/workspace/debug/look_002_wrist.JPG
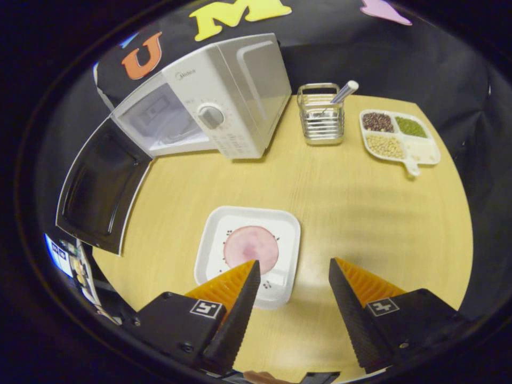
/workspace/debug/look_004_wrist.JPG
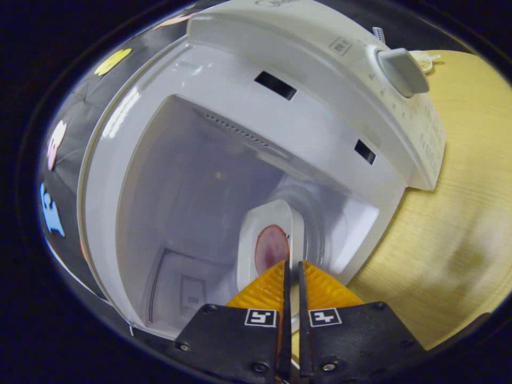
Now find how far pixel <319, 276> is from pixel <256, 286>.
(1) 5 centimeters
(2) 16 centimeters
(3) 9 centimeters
1
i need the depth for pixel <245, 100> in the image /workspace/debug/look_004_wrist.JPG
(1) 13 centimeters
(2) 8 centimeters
2
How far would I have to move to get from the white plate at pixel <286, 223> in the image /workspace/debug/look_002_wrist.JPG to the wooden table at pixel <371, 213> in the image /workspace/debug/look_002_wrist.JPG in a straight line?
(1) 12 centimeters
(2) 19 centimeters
1
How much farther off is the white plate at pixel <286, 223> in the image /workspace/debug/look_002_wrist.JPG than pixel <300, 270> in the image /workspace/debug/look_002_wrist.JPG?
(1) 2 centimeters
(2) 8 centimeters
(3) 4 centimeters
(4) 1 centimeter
3
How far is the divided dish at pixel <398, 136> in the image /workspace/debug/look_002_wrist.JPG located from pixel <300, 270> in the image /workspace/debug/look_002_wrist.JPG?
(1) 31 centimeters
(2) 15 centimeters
1
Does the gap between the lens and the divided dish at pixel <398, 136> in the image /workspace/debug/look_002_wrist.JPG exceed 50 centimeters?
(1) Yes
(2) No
2
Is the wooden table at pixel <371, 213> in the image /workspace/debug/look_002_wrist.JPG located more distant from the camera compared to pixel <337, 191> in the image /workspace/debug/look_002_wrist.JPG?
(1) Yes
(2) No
2
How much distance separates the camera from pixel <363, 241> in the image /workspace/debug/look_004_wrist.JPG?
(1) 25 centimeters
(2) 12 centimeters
2
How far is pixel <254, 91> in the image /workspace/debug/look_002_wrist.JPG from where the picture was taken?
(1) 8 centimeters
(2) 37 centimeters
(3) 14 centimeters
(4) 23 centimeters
4
